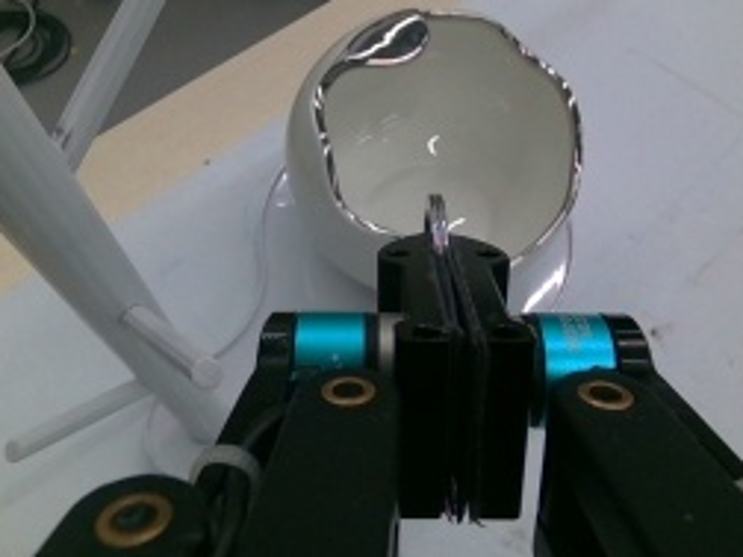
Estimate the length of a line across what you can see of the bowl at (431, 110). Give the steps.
Real size ≈ 13.4 cm
Edges: (286, 155), (579, 131)
Size in the image = √((579 - 286)² + (155 - 131)²) = 294 px
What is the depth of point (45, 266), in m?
0.152
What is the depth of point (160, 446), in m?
0.281
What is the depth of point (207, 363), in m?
0.149
